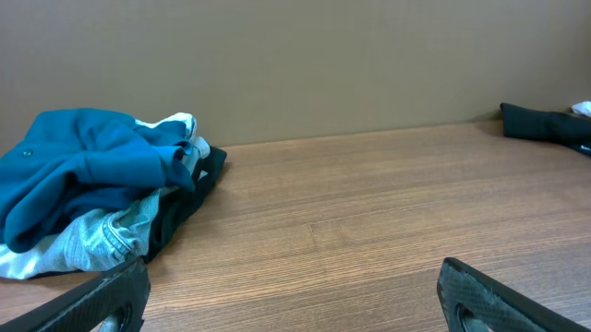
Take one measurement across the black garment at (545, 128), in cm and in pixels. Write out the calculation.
Actual size: about 6.1 cm
Opposite edges: (543, 140), (550, 111)
Size in pixels = sqrt((550 - 543)^2 + (140 - 111)^2) = 30 px
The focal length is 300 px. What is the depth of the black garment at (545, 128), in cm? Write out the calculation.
Distance from the camera = focal length * actual size / size in pixels = 300 * 6.1 / 30 = 61.0 cm
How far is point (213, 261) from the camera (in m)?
0.343
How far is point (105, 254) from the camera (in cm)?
29.2
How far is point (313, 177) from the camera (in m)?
0.504
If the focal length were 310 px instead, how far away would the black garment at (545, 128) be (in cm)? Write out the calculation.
Distance from the camera = focal length * actual size / size in pixels = 310 * 6.1 / 30 = 63.0 cm
